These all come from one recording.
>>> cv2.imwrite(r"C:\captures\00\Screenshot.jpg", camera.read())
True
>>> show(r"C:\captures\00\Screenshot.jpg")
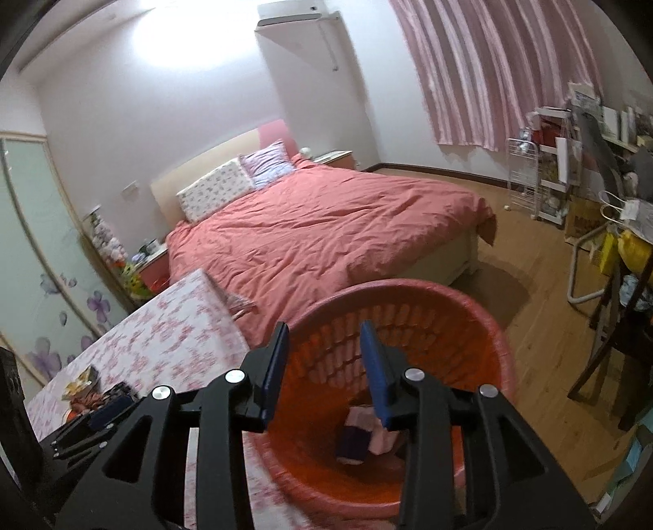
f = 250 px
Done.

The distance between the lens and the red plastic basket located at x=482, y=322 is 0.2 m.
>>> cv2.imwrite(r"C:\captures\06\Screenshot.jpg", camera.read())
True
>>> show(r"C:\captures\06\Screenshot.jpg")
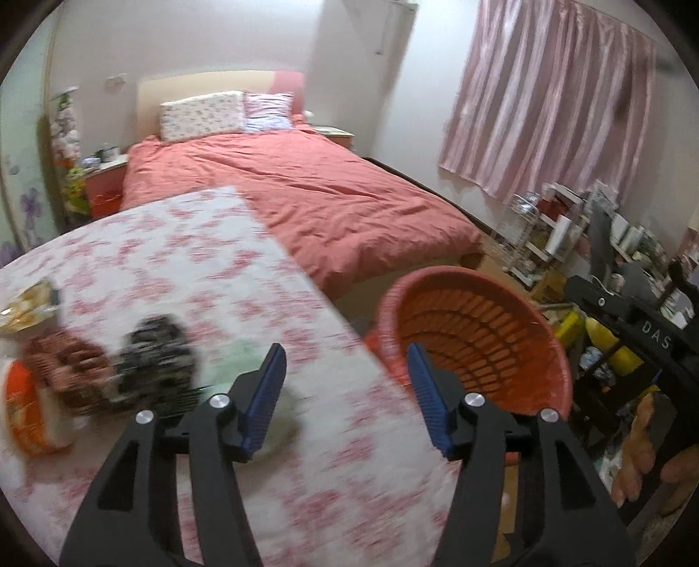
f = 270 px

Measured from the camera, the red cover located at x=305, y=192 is 1.0 m away.
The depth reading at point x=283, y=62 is 1.7 m.
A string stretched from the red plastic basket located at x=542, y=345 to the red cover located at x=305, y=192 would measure 1.0 m.
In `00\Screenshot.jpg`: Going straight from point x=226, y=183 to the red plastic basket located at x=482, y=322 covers 2.2 m.
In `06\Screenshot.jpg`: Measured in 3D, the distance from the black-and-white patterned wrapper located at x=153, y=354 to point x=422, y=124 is 3.0 m.
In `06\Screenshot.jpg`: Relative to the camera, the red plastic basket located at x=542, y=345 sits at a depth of 0.3 m.
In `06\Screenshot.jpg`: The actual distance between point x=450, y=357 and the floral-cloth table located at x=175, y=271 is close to 0.4 m.
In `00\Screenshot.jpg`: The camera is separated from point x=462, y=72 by 1.4 m.
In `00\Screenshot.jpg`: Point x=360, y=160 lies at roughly 2.9 m from the camera.
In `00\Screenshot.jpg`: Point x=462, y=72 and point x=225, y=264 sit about 2.3 m from each other.
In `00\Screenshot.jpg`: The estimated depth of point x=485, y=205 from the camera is 0.9 m.
